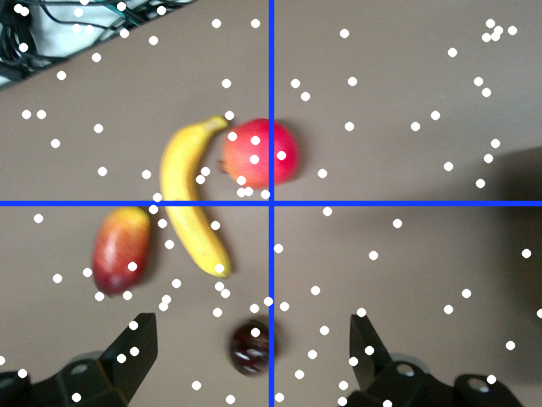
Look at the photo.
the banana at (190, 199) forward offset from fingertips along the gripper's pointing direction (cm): 22.4
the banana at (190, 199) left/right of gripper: left
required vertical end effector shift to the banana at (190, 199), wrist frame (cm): up 5.2
